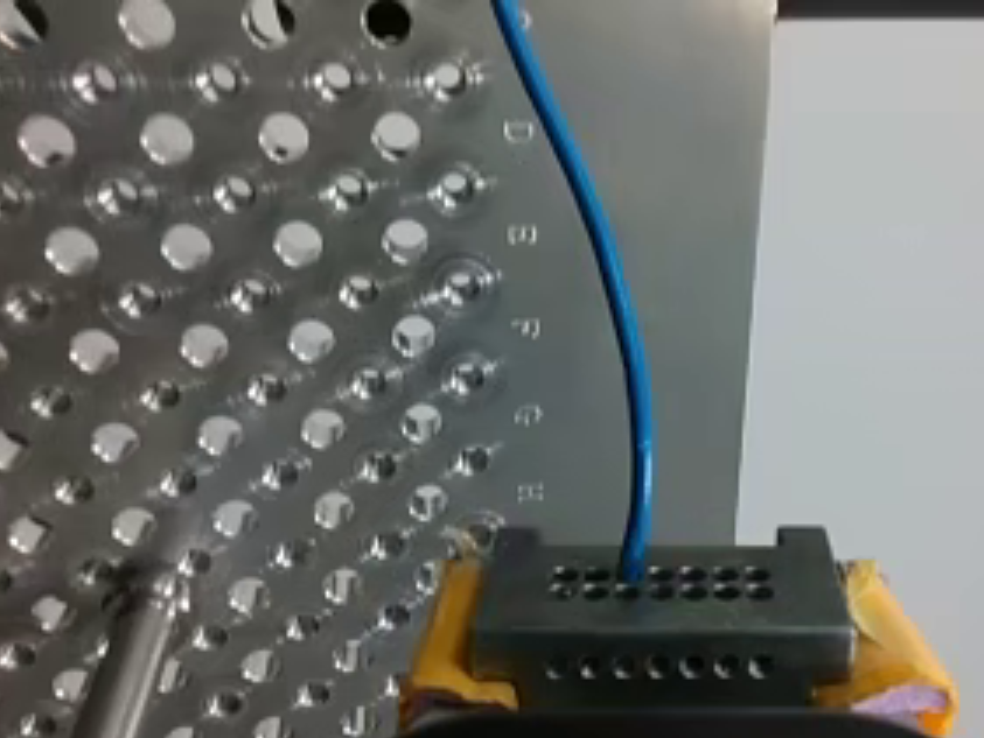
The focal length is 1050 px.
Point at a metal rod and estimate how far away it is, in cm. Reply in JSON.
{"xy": [113, 701], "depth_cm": 19.7}
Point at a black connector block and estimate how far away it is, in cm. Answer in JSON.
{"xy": [667, 606], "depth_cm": 11.4}
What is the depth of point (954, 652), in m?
1.20
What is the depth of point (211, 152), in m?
0.19
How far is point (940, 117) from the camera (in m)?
0.74
